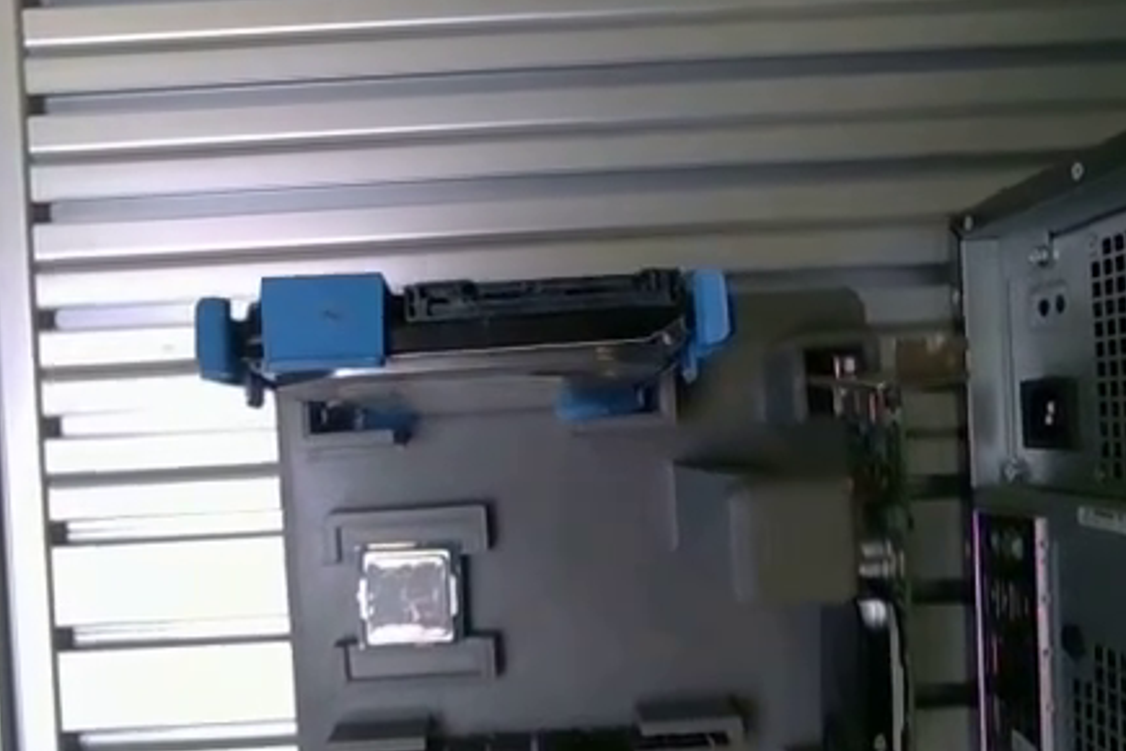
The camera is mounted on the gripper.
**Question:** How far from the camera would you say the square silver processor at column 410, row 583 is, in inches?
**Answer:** 14.2 in

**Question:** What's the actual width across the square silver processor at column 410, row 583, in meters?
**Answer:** 0.035 m

